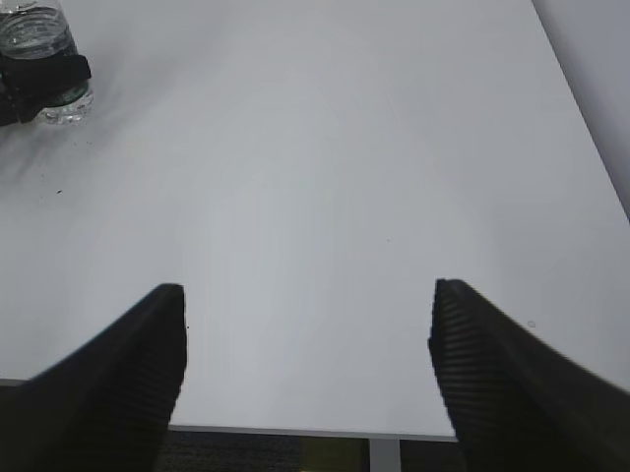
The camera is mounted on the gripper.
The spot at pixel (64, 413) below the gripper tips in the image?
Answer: yes
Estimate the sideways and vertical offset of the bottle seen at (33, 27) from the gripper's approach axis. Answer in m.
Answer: left by 0.221 metres and up by 0.051 metres
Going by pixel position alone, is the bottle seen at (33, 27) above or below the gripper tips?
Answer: above
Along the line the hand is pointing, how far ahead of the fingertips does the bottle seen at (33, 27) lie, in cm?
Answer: 33.3 centimetres
